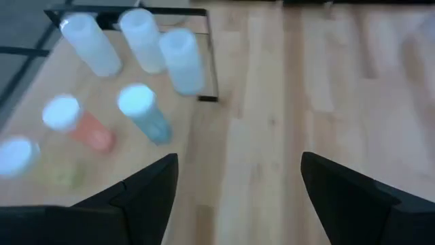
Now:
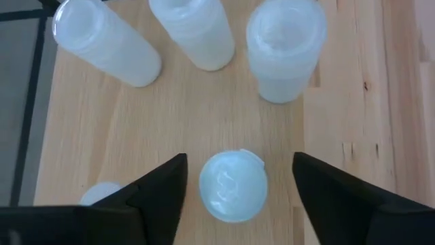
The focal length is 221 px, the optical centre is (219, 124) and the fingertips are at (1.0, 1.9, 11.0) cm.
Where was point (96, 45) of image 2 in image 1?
[84, 42]
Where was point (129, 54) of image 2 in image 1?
[101, 52]
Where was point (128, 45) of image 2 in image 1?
[102, 46]
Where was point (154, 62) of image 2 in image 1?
[116, 64]
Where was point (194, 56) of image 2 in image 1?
[141, 60]
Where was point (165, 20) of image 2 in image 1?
[127, 32]
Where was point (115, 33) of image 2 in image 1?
[96, 37]
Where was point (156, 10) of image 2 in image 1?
[124, 27]
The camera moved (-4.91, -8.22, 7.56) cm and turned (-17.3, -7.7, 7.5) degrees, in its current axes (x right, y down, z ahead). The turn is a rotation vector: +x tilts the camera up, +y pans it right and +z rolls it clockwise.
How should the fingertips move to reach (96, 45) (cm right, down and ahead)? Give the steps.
Same point in image 1: (84, 42)
Lens distortion: small
With the camera's turn undone = (84, 42) rotated by (17.3, 7.7, -7.5) degrees = (90, -16)
Disparity in y = -16 − 45 = -61 px
Pixels from centre = -16 − 124 = -140 px
Depth = (focal length × move down − pixels from centre × move ahead) ÷ disparity = (221 × (-8.22) − (-140) × 7.56) ÷ (-61) = (-1816.62 − (-1058.4)) ÷ (-61) = -758.22 ÷ (-61) = 12.4 cm
Right of the camera = (x − centre x) × depth ÷ focal length = (96 − 219) × 12.4 ÷ 221 = -6.9 cm
Down from the camera = (y − centre y) × depth ÷ focal length = (45 − 124) × 12.4 ÷ 221 = -4.4 cm
Offset = (right, down, depth) − fingertips = (-6.9, -4.4, 12.4) − (1.0, 1.9, 11.0) = (-7.9, -6.3, 1.4) cm
Would the fingertips close on that exact spot? no
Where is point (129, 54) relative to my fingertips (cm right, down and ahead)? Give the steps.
Same point in image 1: (101, 52)
Lens distortion: small
With the camera's turn undone = (101, 52) rotated by (17.3, 7.7, -7.5) degrees = (110, -7)
Disparity in y = -7 − 54 = -61 px
Pixels from centre = -7 − 124 = -131 px
Depth = (focal length × move down − pixels from centre × move ahead) ÷ disparity = (221 × (-8.22) − (-131) × 7.56) ÷ (-61) = (-1816.62 − (-990.36)) ÷ (-61) = -826.26 ÷ (-61) = 13.5 cm
Right of the camera = (x − centre x) × depth ÷ focal length = (129 − 219) × 13.5 ÷ 221 = -5.5 cm
Down from the camera = (y − centre y) × depth ÷ focal length = (54 − 124) × 13.5 ÷ 221 = -4.3 cm
Offset = (right, down, depth) − fingertips = (-5.5, -4.3, 13.5) − (1.0, 1.9, 11.0) = (-6.5, -6.2, 2.5) cm
Would the fingertips close on that exact spot? no
